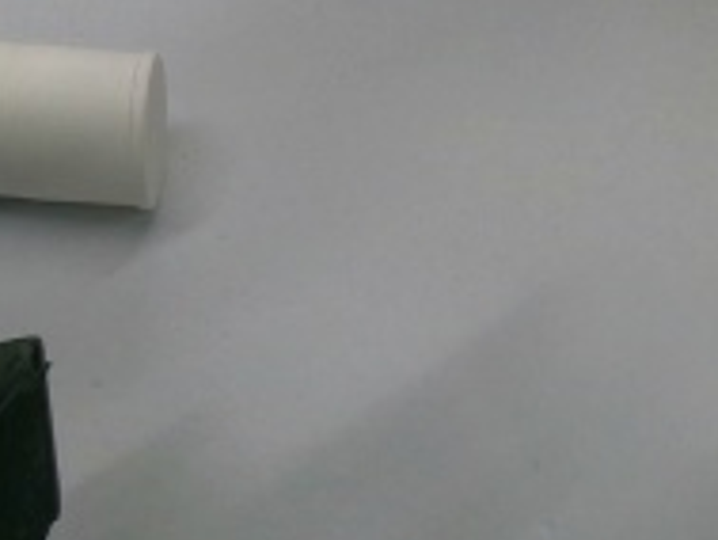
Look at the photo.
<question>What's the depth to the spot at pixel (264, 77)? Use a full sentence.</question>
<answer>The picture puts the spot at pixel (264, 77) at a depth of 161 mm.</answer>
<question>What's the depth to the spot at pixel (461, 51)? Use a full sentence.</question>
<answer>The picture puts the spot at pixel (461, 51) at a depth of 173 mm.</answer>
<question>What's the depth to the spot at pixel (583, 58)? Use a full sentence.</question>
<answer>The picture puts the spot at pixel (583, 58) at a depth of 177 mm.</answer>
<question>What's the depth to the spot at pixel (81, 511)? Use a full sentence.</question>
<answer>The picture puts the spot at pixel (81, 511) at a depth of 115 mm.</answer>
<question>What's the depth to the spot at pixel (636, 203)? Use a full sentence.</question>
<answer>The picture puts the spot at pixel (636, 203) at a depth of 160 mm.</answer>
